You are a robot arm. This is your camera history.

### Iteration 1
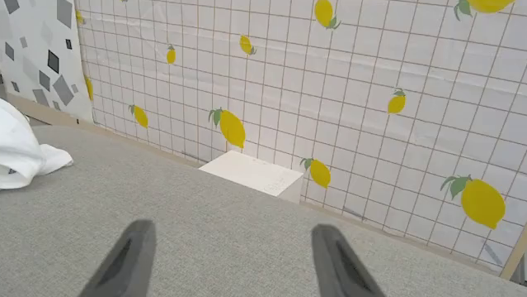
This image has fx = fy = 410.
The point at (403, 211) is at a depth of 92.0 cm.
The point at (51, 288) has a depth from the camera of 29.3 cm.
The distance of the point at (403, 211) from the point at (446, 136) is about 18.9 cm.

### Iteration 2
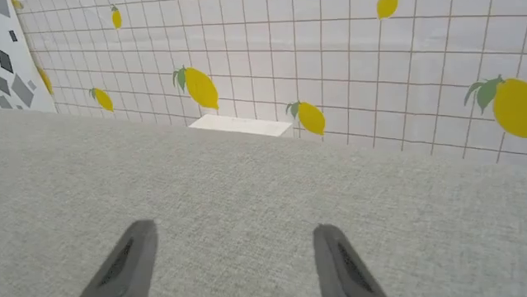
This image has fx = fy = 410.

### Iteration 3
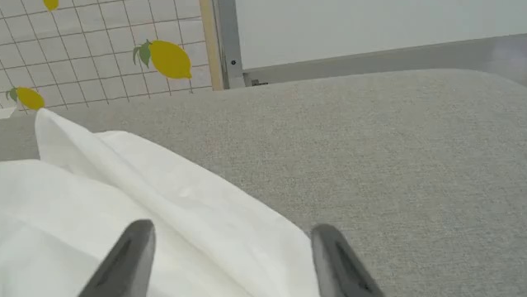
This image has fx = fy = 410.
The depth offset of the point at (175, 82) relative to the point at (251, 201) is 67.8 cm.
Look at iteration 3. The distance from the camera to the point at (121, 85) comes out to 90.5 cm.
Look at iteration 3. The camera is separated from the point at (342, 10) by 106.3 cm.
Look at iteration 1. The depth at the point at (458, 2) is 75.8 cm.
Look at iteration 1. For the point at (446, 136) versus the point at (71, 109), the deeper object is the point at (71, 109).
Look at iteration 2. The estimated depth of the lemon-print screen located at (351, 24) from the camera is 71.6 cm.
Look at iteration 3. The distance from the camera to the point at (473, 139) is 29.5 cm.
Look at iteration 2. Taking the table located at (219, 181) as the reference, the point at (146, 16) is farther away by 66.7 cm.
